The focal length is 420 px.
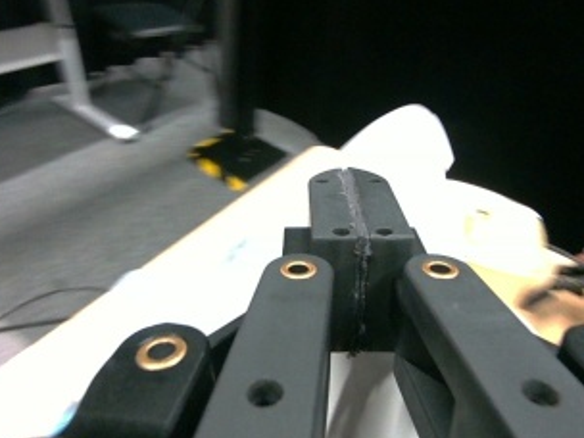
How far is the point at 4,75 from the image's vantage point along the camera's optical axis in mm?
1962

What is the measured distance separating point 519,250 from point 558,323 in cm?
12.8

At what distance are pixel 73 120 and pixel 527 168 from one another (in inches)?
75.63

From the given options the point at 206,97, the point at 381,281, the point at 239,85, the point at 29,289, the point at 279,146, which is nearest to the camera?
the point at 381,281

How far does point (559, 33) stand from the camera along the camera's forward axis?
1.01 m

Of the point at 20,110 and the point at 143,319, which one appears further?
the point at 20,110

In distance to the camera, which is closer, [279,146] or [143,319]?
[143,319]

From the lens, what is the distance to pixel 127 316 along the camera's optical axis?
0.48m

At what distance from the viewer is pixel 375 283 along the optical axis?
0.282 feet

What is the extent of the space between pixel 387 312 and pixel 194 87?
2489 mm

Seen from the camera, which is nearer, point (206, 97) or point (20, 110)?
point (20, 110)

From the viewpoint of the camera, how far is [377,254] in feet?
0.28

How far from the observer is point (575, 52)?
3.306ft

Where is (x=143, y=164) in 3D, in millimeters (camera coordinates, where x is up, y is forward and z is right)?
(233, 1810, -628)

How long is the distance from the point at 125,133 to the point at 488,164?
1.54 m

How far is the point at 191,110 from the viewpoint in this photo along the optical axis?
219.2 cm

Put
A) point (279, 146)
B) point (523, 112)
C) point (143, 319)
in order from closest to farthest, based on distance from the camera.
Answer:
point (143, 319), point (523, 112), point (279, 146)

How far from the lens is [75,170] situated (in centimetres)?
172.3

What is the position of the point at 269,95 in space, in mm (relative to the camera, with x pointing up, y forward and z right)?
(538, 1818, -92)

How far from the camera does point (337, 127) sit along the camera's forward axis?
163.8cm

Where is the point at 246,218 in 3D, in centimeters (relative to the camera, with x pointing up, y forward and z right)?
(0.1, 61.9, -6.5)

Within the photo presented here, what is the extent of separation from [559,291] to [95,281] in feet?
4.17

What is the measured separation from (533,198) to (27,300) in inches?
60.32
